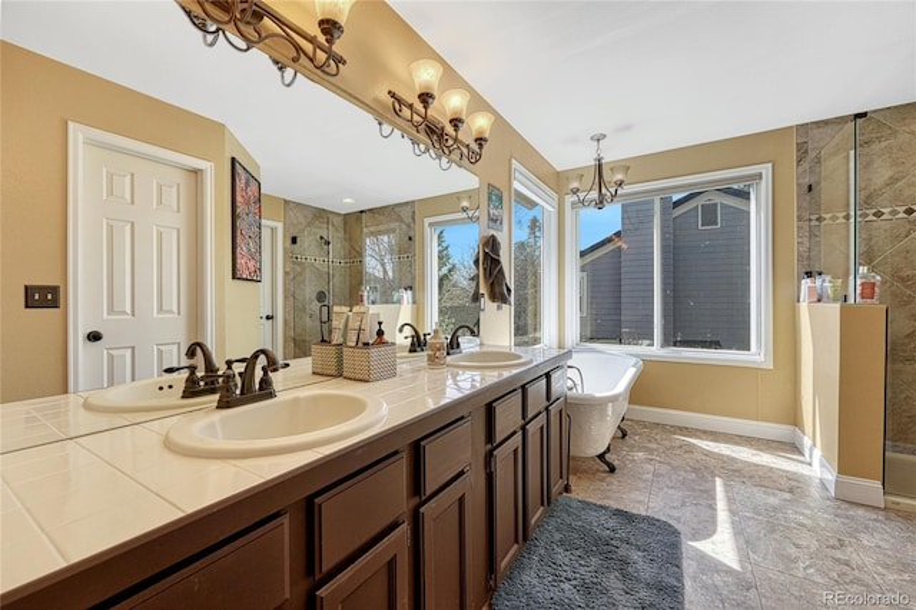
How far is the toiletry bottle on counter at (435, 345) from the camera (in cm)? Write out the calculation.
Edge pixels: (435, 327), (435, 366)
True size ~ 18.6 cm
Apparent size = 366 - 327 = 39 px
Focal length ~ 370 px
Depth = focal length * true size / apparent size = 370 * 18.6 / 39 = 176.5 cm
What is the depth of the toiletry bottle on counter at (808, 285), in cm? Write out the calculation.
Edge pixels: (808, 270), (808, 303)
True size ~ 23.9 cm
Apparent size = 303 - 270 = 33 px
Depth = focal length * true size / apparent size = 370 * 23.9 / 33 = 268.0 cm
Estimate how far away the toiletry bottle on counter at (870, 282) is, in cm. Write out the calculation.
Edge pixels: (868, 265), (866, 303)
True size ~ 22.5 cm
Apparent size = sqrt((868 - 866)**2 + (303 - 265)**2) = 38 px
Depth = focal length * true size / apparent size = 370 * 22.5 / 38 = 219.1 cm
